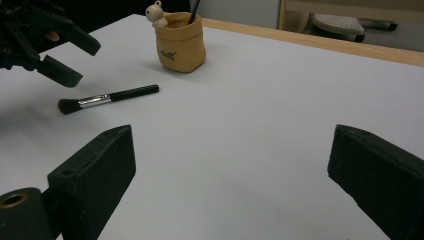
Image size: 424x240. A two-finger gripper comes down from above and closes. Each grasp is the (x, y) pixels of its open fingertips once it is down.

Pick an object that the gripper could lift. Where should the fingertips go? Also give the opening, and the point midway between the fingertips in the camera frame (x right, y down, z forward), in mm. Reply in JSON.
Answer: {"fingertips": [[111, 91], [118, 107]], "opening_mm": 51, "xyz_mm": [-148, -32, 332]}

